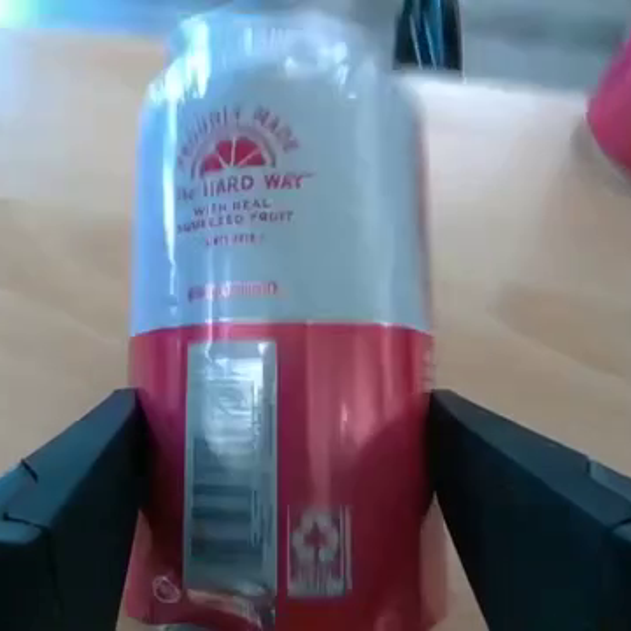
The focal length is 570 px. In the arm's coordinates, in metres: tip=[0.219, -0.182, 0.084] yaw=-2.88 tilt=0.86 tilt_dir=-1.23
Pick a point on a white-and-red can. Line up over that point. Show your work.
White-and-red can: pixel (281, 333)
Going straight down, the gripper lands at: (298, 413)
Offset right in the picture ≈ -0.002 m
Offset up in the picture ≈ 0.003 m
Picture right, in the arm's axes = (cos(yaw), sin(yaw)) = (cos(-2.88), sin(-2.88)) = (-0.966, -0.259)
Picture up, in the arm's axes = (-sin(yaw), cos(yaw)) = (0.259, -0.966)
Move = offset right × picture right + offset up × picture up = -0.002 × (-0.966, -0.259) + 0.003 × (0.259, -0.966) = (0.003, -0.002) m
Goal = tip + move = (0.219, -0.182) + (0.003, -0.002) = (0.222, -0.184) m
Length of the move = √(0.003² + (-0.002)²) = 0.004 m
Lined up to begin with (within 0.02 m)? 0.004 < 0.02, so yes
